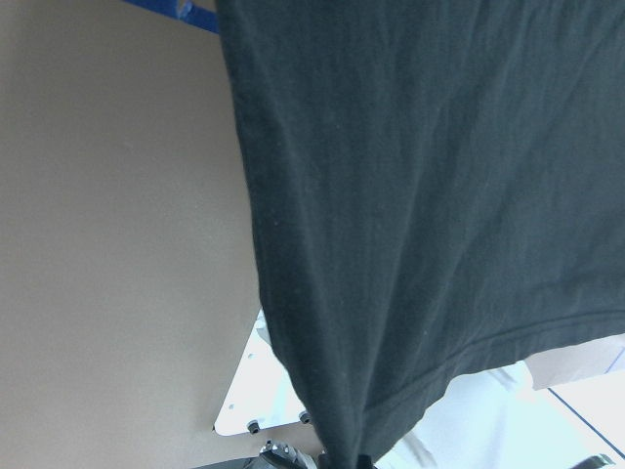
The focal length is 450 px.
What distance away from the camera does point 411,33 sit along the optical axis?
9.14 inches

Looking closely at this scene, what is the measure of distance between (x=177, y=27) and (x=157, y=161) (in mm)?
79

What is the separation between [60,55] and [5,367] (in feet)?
0.69

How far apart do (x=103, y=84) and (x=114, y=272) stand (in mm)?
125

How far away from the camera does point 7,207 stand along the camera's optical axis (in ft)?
0.84

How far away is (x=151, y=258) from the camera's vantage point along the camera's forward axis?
0.32 metres

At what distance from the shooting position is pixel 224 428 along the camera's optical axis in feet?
1.47

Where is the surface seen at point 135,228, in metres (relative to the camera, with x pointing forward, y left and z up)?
(0.298, 0.117, 0.006)

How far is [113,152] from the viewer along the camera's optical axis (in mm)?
268

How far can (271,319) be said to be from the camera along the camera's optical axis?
19.5 centimetres

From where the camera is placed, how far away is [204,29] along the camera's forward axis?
0.26 metres

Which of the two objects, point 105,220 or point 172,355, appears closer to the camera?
point 105,220

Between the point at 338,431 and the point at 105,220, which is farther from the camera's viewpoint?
the point at 105,220

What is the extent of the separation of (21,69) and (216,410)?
326 millimetres

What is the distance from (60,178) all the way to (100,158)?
2.5 centimetres

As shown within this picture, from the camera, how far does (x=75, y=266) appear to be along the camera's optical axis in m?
0.29

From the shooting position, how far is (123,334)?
337mm

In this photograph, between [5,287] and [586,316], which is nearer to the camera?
[5,287]

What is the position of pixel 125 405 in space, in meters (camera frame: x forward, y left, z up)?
(0.373, 0.154, -0.139)

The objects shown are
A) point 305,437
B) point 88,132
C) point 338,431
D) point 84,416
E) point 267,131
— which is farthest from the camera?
point 305,437

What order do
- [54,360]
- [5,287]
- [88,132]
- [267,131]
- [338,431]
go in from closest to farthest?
[338,431] < [267,131] < [88,132] < [5,287] < [54,360]

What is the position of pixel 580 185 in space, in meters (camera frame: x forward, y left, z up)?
(0.360, -0.212, 0.041)

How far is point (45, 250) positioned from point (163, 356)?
0.13 metres
